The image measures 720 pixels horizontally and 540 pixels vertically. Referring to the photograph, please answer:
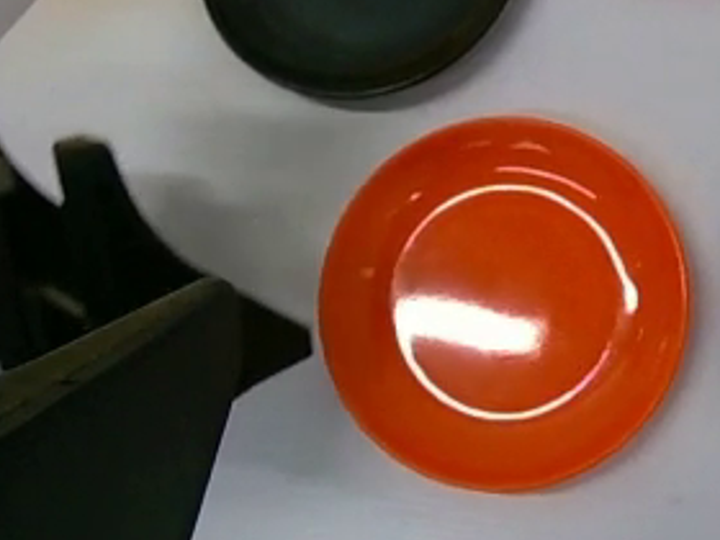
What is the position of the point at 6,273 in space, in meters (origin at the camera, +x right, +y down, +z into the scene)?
(-0.103, 0.000, 0.326)

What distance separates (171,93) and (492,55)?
0.149m

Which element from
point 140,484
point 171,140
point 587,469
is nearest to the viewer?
point 140,484

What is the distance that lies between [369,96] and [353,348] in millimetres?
107

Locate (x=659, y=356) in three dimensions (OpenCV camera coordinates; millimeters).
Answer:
(117, 35, 388)

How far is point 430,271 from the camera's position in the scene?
429 millimetres

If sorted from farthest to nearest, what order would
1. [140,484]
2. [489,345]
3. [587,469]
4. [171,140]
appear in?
[171,140] > [489,345] > [587,469] > [140,484]

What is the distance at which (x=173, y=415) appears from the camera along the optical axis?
134 millimetres

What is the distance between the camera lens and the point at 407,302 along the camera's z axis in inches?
16.94

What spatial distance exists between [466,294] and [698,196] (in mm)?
105

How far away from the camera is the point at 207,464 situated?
5.79 inches

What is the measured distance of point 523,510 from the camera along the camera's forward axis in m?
0.406

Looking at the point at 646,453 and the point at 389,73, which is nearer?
the point at 646,453

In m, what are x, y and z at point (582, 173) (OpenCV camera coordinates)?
(0.092, -0.040, 0.409)

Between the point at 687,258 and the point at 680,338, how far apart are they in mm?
36

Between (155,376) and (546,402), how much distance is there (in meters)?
0.296

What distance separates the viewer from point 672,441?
39.2cm

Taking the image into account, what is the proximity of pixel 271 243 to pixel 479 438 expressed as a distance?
12.5 cm

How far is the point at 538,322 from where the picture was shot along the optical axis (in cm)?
41.2

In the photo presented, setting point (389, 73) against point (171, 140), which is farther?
point (171, 140)

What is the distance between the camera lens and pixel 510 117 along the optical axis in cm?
41.6

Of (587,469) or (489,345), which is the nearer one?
(587,469)

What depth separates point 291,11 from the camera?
0.460m
